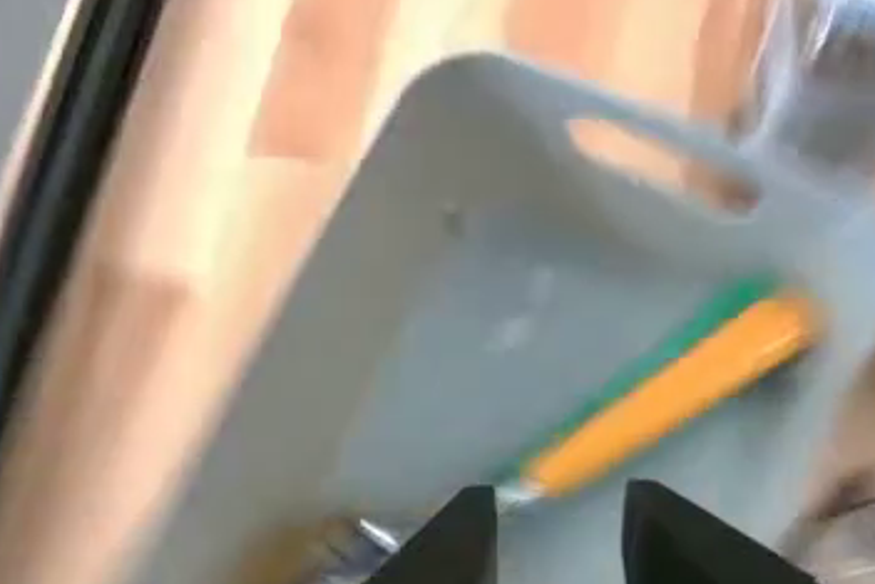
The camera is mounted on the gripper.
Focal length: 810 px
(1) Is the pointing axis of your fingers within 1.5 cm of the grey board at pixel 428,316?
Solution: No.
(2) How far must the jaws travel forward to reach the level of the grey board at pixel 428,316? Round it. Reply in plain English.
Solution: The fingertips would draw level with the grey board at pixel 428,316 after a forward move of 7 in.
